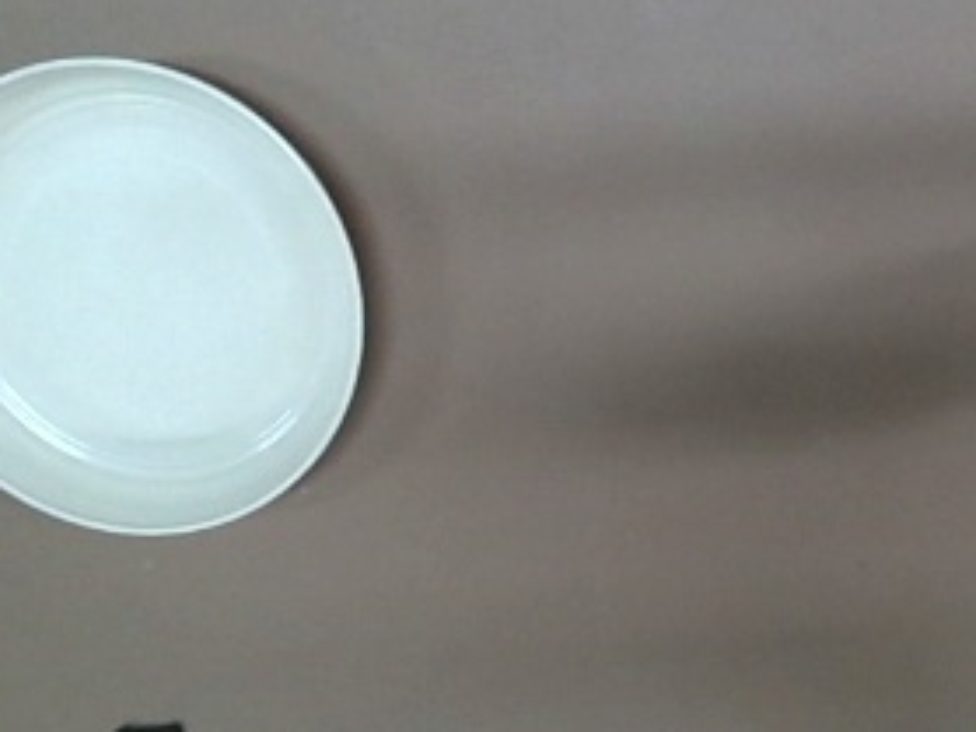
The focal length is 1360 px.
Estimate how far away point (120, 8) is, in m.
0.54
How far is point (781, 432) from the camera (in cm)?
56.9
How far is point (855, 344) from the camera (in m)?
0.56
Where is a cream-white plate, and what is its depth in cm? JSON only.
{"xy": [113, 260], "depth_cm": 55.8}
